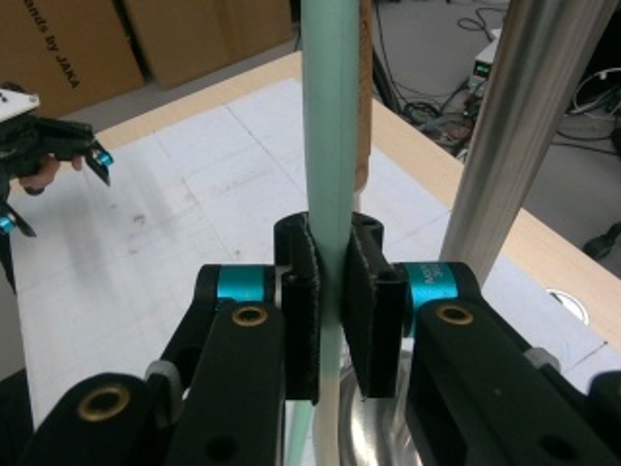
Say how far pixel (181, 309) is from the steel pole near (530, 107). 0.424 m
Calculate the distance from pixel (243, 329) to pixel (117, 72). 2.175 m
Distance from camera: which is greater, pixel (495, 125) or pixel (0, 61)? pixel (0, 61)
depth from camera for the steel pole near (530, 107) 0.102 m
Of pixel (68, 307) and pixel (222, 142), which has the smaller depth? pixel (68, 307)
